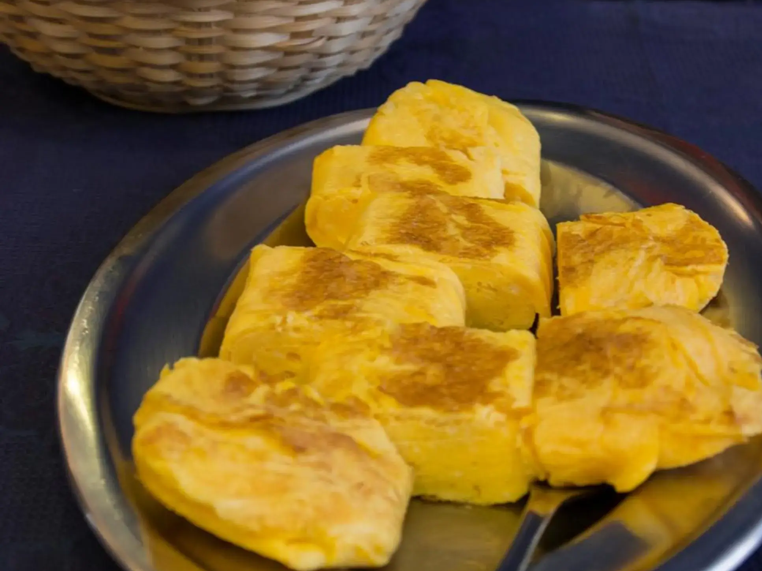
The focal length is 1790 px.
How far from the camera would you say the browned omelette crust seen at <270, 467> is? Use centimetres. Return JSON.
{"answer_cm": 67.2}
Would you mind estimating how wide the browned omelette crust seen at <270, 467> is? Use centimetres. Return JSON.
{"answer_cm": 6.3}
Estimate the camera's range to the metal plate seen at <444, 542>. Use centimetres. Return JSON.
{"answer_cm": 69.1}
